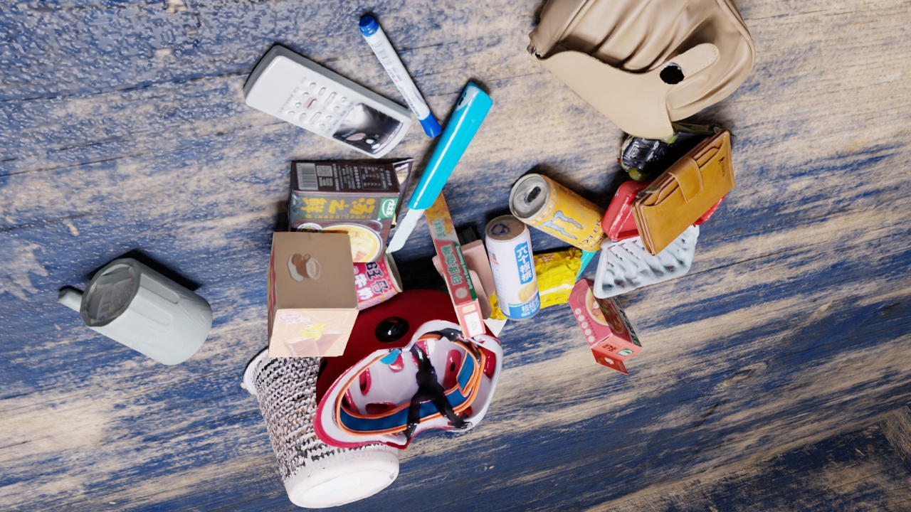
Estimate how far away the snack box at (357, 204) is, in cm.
68.1
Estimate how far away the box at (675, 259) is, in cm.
83.0
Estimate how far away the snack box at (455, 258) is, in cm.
70.4
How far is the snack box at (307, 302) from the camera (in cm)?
66.0
